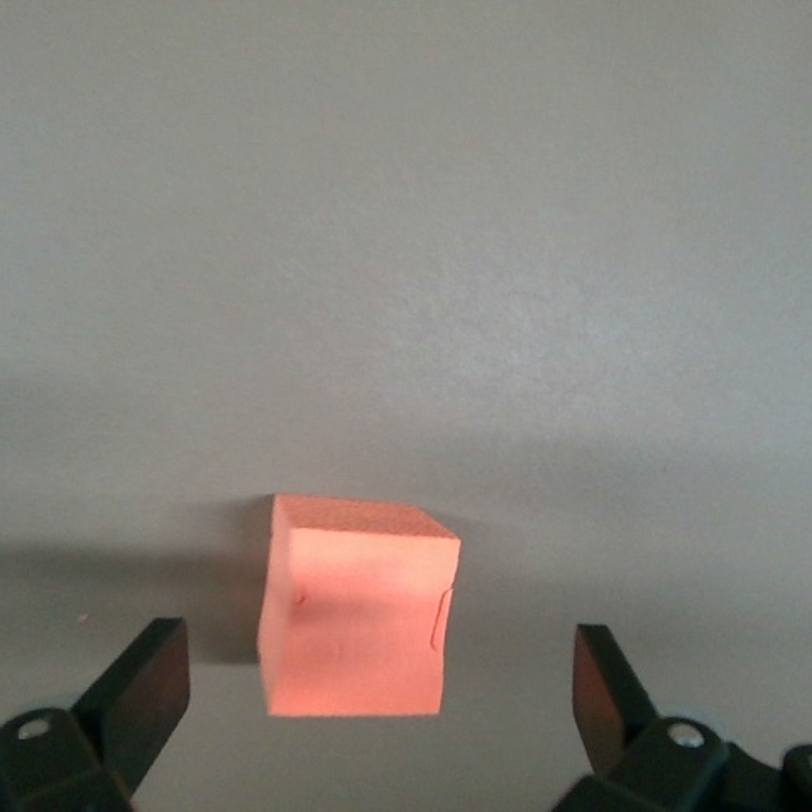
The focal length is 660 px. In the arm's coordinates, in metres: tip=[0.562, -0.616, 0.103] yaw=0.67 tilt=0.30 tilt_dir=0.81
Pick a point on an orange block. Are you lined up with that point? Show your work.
Orange block: pixel (359, 606)
Where the gripper would land: (347, 602)
Error right in the image ~ 0.004 m
Error up in the image ~ -0.002 m
Image right, in the arm's axes = (cos(yaw), sin(yaw)) = (cos(0.67), sin(0.67)) = (0.784, 0.621)
Image up, in the arm's axes = (-sin(yaw), cos(yaw)) = (-0.621, 0.784)
Move = error right * image right + error up * image up = 0.004 * (0.784, 0.621) + (-0.002) * (-0.621, 0.784) = (0.004, 0.001) m
New position = tip + move = (0.562, -0.616) + (0.004, 0.001) = (0.566, -0.615) m
Distance to move = sqrt(0.004**2 + 0.001**2) = 0.004 m
Lined up (within 0.02 m)? 0.004 < 0.02, so yes
